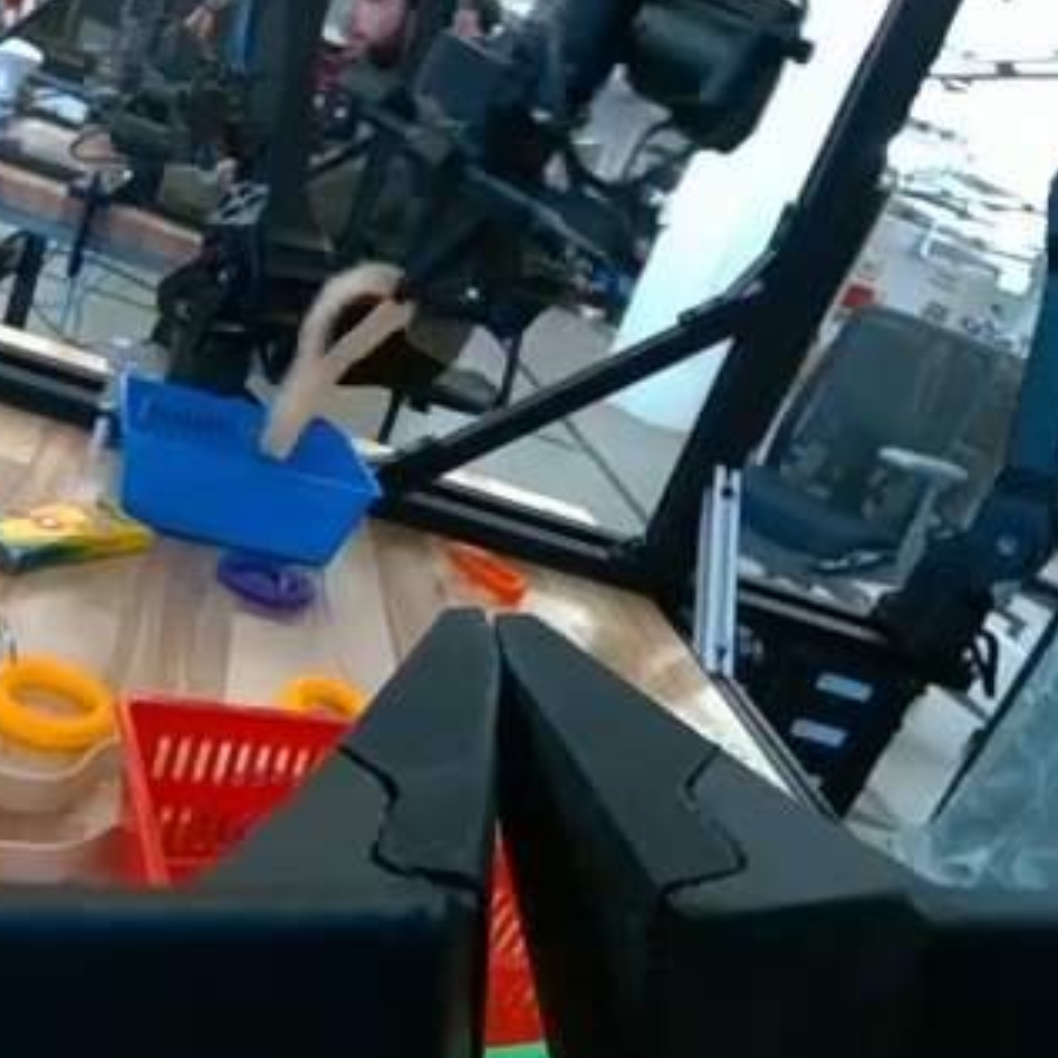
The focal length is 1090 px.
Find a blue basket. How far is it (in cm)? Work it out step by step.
Location: (202, 490)
Edge pixels: (123, 447), (367, 508)
Apparent size = √((367 − 123)² + (508 − 447)²) = 252 px
Actual size ≈ 14.0 cm
Distance = focal length × actual size ÷ apparent size = 1090 × 14.0 ÷ 252 = 60.6 cm
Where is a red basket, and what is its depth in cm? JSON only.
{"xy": [219, 758], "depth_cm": 35.5}
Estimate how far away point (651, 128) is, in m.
0.540
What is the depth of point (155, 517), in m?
0.613
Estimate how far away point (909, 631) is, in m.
0.876
